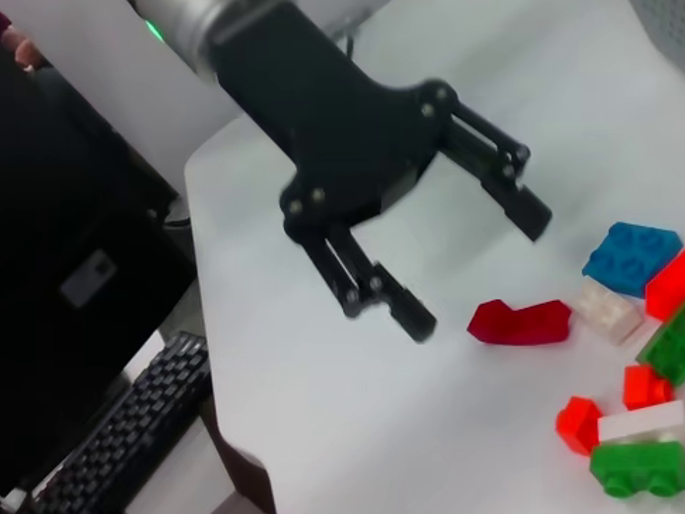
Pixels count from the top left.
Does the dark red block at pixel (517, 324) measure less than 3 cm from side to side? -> Yes.
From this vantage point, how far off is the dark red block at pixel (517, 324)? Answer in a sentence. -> The dark red block at pixel (517, 324) sits 0.388 m from the camera.
